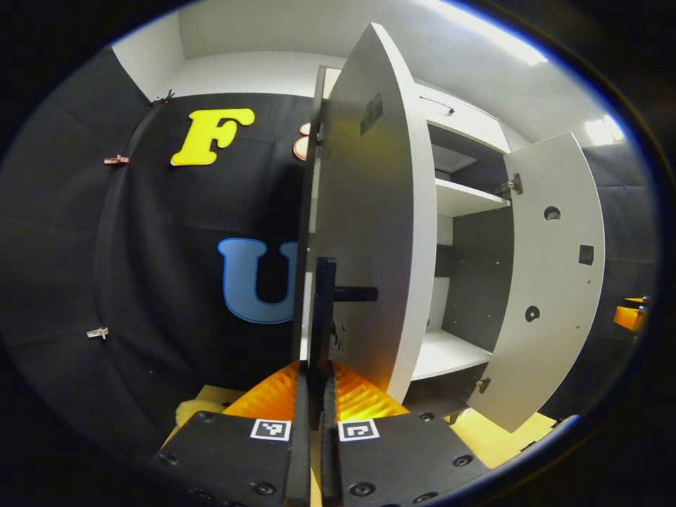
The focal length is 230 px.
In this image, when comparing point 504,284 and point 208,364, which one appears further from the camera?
point 208,364

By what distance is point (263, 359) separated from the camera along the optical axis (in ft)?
1.06

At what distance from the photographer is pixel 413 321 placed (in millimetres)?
98

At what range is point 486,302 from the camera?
0.720 ft

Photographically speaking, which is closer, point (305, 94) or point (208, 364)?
point (208, 364)

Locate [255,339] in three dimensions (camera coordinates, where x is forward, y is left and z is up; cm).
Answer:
(32.3, 13.0, -15.9)

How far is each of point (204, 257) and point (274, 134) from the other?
26.8 cm

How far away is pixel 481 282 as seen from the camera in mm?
234

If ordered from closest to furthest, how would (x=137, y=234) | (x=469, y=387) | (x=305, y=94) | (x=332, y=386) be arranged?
(x=332, y=386) < (x=469, y=387) < (x=137, y=234) < (x=305, y=94)

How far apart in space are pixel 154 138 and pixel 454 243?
1.926ft

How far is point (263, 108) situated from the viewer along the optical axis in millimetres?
332

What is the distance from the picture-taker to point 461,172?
269 mm

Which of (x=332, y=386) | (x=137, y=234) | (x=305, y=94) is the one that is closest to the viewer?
(x=332, y=386)

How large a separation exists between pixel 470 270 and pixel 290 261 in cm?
25.8

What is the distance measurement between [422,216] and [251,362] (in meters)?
0.36

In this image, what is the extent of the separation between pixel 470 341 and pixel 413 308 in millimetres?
209

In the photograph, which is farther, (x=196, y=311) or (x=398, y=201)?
(x=196, y=311)

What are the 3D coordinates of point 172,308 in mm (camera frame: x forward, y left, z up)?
(292, 273, -106)

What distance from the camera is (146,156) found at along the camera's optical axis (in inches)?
10.99

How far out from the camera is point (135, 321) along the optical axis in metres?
0.28

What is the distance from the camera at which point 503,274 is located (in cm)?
19.8

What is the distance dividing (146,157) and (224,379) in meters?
0.50

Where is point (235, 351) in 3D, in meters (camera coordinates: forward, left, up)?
(0.313, 0.166, -0.185)
